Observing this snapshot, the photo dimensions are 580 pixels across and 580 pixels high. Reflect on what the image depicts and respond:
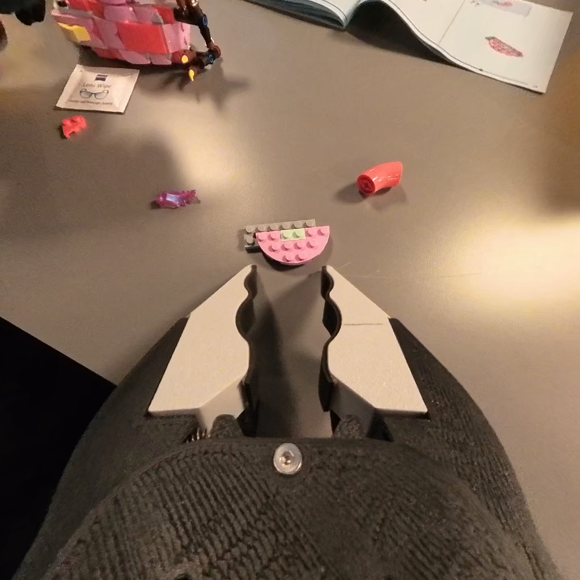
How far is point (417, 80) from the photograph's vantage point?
0.208 metres

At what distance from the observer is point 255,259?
159mm

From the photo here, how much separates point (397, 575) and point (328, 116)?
243mm

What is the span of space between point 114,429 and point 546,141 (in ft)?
1.011

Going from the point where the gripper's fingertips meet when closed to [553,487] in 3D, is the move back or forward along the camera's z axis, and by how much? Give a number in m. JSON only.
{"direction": "back", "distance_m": 0.034}

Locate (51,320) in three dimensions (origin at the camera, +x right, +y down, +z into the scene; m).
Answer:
(-0.144, 0.018, 0.147)

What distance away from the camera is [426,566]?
3.8 cm

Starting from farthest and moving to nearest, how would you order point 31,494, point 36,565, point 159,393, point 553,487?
point 31,494
point 553,487
point 159,393
point 36,565

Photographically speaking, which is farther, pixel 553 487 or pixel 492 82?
pixel 492 82

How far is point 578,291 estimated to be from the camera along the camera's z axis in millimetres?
150

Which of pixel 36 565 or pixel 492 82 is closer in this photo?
pixel 36 565

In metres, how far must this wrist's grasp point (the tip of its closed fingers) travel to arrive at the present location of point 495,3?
0.345

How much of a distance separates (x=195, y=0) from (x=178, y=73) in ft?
0.167

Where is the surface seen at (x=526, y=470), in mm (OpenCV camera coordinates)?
(118, 90, 122)

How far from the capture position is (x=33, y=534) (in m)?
0.178

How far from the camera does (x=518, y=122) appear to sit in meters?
0.192

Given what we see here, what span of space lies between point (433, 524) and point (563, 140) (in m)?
0.282

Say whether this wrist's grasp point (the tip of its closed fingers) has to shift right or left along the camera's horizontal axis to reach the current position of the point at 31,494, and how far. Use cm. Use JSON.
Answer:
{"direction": "left", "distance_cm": 19.7}

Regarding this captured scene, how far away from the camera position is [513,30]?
0.226 metres

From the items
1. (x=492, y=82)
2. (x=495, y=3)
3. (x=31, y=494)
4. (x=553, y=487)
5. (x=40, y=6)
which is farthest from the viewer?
(x=495, y=3)

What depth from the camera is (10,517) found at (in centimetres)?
17.3

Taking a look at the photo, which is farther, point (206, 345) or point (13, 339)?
point (13, 339)

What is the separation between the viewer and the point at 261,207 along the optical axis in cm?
17.1

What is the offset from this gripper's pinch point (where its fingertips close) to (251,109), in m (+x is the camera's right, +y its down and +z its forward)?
(-0.031, -0.134, 0.046)

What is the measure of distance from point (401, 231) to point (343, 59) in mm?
176

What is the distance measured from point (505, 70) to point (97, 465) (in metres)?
0.357

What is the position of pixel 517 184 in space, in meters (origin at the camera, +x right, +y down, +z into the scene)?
(0.163, -0.076, 0.175)
